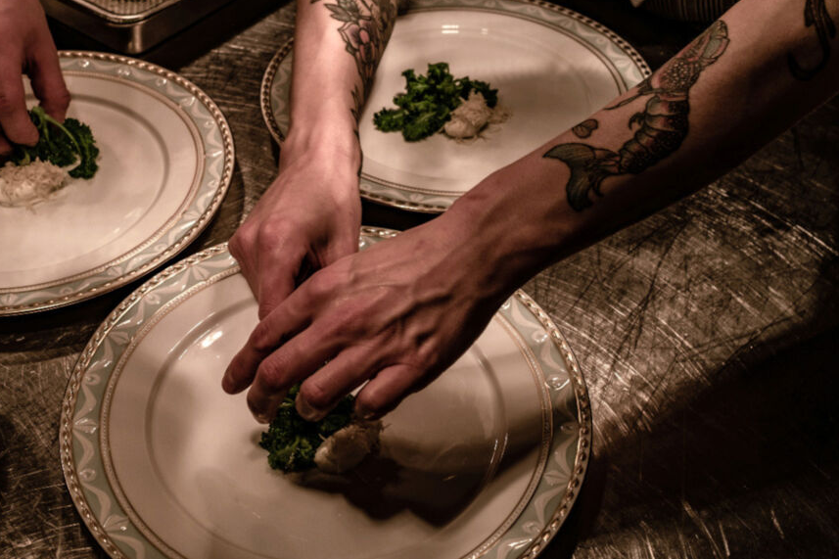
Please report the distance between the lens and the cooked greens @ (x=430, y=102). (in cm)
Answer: 78.7 centimetres
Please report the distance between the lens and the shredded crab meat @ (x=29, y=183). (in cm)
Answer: 74.5 centimetres
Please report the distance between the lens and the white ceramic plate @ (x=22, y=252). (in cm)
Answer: 72.0 centimetres
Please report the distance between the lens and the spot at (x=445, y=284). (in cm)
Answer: 58.1 centimetres
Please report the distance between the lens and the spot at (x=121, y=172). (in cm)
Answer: 77.3 centimetres
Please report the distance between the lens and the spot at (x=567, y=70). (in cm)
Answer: 83.0 centimetres
